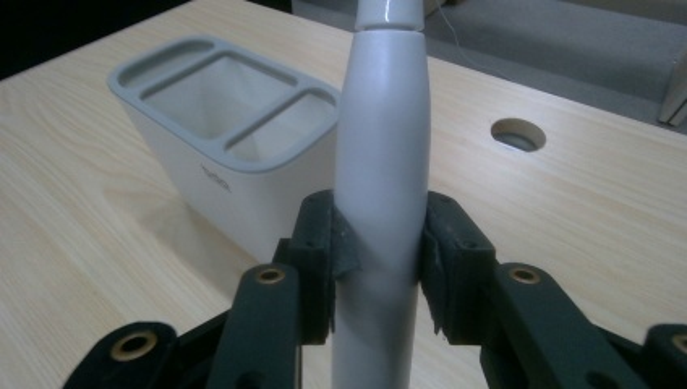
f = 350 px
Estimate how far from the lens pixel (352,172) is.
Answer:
8.7 cm
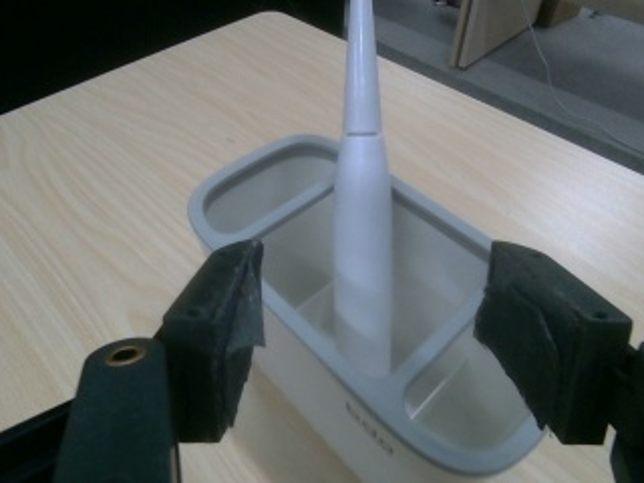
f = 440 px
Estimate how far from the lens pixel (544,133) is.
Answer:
38.1 cm
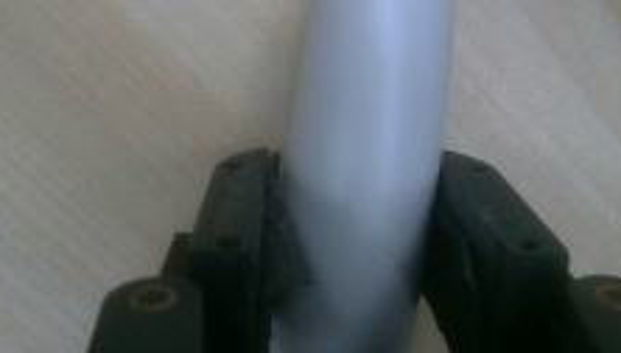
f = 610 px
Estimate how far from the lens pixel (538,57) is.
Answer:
11.6 cm
